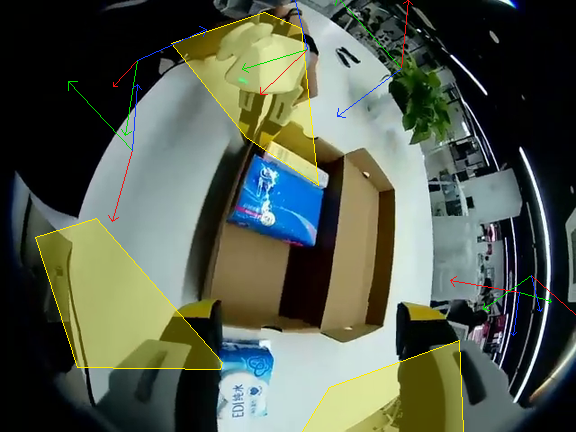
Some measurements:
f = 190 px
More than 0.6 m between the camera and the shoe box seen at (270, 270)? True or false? False.
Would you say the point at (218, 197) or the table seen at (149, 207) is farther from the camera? The point at (218, 197).
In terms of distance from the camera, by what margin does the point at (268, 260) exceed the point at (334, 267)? About 0.041 m.
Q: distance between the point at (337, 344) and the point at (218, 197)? About 0.389 m.
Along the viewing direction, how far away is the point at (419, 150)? About 0.973 m.
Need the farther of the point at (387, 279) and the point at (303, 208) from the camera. The point at (387, 279).
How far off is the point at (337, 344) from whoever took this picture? About 0.362 m.
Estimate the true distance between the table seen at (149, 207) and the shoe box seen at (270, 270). About 0.218 m.
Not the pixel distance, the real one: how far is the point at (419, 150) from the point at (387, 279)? About 1.028 m.
